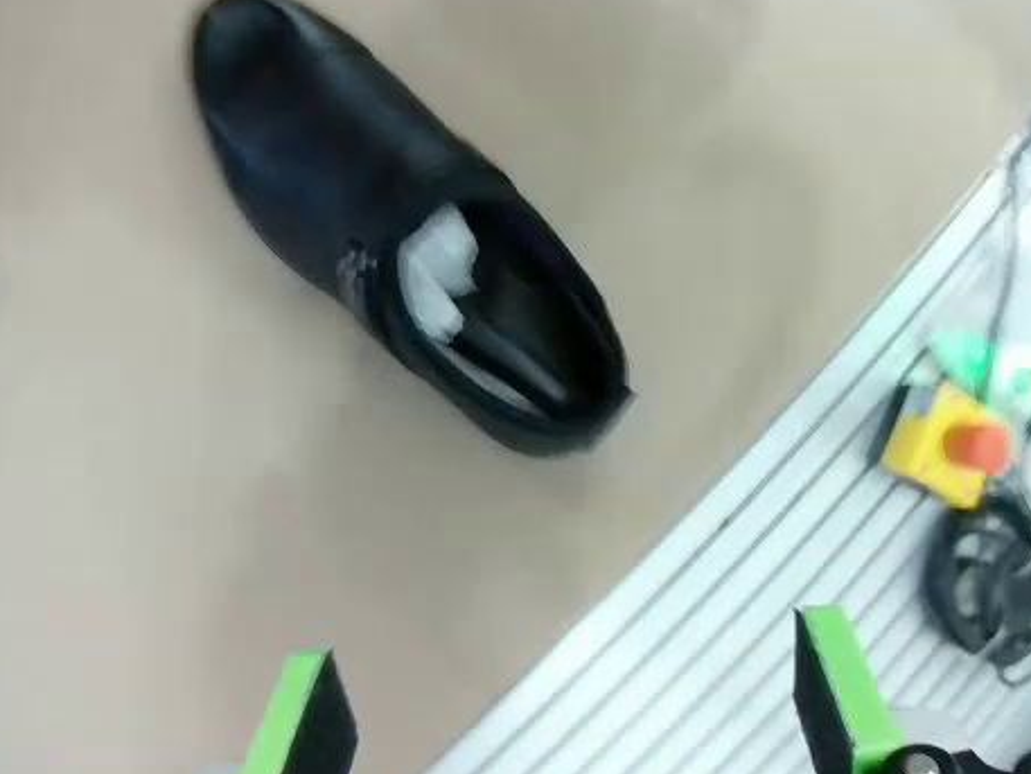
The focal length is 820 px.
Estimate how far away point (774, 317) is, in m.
0.43
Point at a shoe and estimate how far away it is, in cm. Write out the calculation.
Position in the image: (380, 206)
Edge pixels: (334, 297), (471, 147)
Size in the image = √((471 - 334)² + (297 - 147)²) = 203 px
Physical size ≈ 8.2 cm
Depth = focal length · physical size / size in the image = 820 · 8.2 / 203 = 33.1 cm
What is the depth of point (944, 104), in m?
0.46
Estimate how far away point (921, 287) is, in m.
0.61
